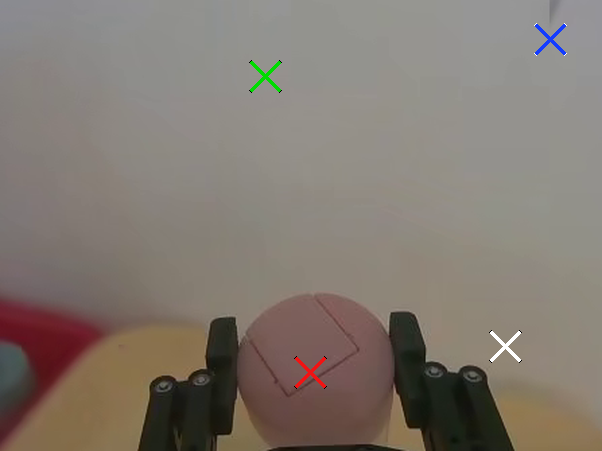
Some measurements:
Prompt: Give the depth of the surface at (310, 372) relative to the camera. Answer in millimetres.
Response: 149 mm

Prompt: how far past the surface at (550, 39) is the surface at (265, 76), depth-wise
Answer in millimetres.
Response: 48 mm

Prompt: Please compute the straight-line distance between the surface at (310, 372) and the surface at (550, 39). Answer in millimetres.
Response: 176 mm

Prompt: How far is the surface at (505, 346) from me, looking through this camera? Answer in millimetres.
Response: 326 mm

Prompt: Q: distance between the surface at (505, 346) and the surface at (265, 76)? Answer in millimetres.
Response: 216 mm

